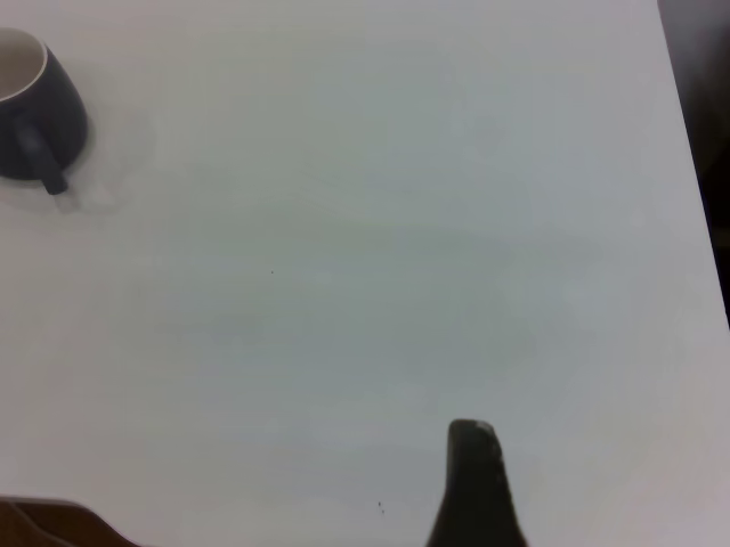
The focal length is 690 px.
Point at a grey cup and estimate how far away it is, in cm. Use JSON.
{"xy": [39, 105], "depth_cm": 51.4}
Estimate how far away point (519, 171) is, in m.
0.58
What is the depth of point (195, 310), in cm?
51.9
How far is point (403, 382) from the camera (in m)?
0.49
